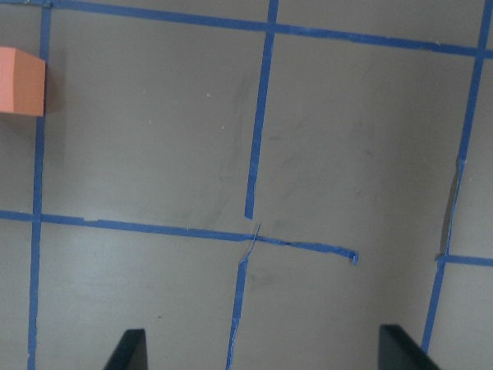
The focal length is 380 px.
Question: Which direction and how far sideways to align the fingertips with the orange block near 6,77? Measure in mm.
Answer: Left 228 mm

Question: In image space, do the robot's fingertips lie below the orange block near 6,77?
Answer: Yes

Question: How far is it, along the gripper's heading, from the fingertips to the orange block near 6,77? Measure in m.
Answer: 0.215 m

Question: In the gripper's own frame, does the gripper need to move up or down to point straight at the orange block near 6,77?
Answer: Up

